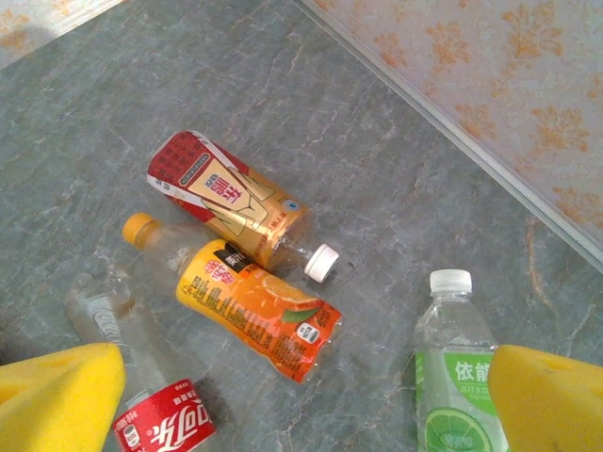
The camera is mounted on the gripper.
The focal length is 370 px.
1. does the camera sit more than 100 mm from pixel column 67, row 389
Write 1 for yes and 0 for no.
0
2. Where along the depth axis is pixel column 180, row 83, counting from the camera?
432 mm.
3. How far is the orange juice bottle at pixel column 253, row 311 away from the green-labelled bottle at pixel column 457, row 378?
152 mm.
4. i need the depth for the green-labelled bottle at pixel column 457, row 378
255 mm.
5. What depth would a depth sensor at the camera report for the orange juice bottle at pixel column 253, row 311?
275 mm.
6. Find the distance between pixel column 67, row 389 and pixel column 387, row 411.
283 mm.
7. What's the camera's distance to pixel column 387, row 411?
301 mm.
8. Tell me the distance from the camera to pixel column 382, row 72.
425 mm.
